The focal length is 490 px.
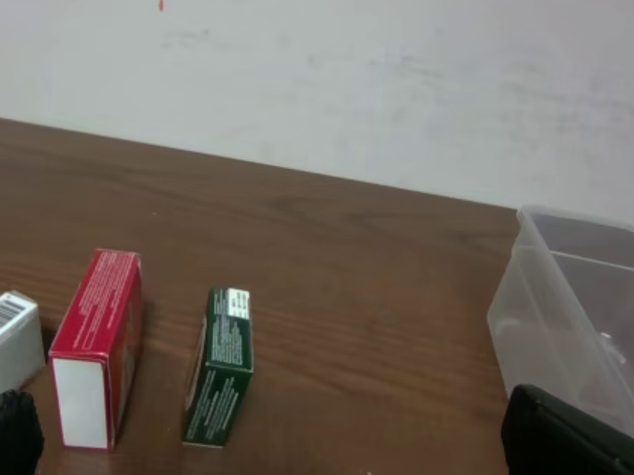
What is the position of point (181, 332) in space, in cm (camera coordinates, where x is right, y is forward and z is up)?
(-9.6, 33.9, -6.7)

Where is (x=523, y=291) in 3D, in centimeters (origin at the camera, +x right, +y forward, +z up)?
(14.2, 35.9, -3.8)

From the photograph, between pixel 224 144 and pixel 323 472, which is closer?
pixel 323 472

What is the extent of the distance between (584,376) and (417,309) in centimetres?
15.6

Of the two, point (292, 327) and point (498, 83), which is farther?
point (498, 83)

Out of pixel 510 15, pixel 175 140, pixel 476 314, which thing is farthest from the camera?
pixel 175 140

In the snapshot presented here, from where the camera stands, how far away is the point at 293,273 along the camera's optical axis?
0.43m

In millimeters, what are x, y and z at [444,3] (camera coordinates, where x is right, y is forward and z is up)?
(128, 518, 239)

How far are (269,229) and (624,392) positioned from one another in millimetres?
320

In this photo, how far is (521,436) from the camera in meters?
0.09

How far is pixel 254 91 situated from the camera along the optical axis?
1.868 feet

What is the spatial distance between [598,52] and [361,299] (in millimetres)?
372

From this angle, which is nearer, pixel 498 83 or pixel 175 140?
pixel 498 83

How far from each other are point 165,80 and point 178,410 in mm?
416

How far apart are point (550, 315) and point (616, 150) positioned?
36.7 centimetres

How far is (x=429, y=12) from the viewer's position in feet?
1.72

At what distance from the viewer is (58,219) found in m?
0.43

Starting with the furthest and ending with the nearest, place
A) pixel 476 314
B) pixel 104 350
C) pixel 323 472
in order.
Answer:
pixel 476 314 > pixel 323 472 > pixel 104 350

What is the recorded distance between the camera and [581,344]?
10.87 inches

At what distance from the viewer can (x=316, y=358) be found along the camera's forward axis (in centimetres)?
34.7

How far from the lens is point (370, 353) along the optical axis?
1.188 feet

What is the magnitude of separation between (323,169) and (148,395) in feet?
1.28

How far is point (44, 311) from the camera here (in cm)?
32.7
